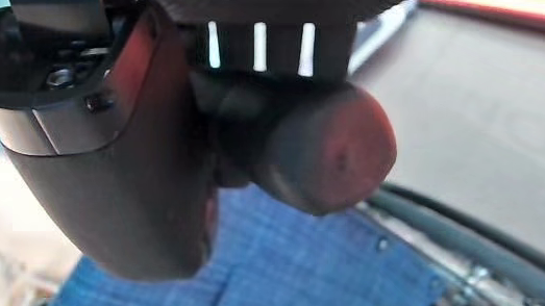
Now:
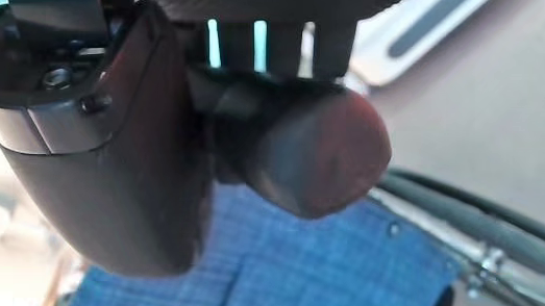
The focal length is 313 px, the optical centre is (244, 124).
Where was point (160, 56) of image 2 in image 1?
on the gripper
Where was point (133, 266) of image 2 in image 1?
on the gripper
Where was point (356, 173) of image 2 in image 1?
on the gripper
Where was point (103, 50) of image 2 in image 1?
on the gripper
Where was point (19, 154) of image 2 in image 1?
on the gripper
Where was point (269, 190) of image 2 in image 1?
on the gripper
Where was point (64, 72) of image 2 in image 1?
on the gripper
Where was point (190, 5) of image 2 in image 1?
on the gripper
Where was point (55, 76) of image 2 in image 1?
on the gripper
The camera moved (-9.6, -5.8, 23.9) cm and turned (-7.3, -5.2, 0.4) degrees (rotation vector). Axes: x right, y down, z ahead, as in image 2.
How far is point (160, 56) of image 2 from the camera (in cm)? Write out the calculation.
Match in image 1: it moves with the camera, so can't triangulate
Depth by eye ≈ 6.2 cm
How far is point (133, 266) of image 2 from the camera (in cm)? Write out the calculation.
Match in image 1: it moves with the camera, so can't triangulate
Depth by eye ≈ 7.2 cm
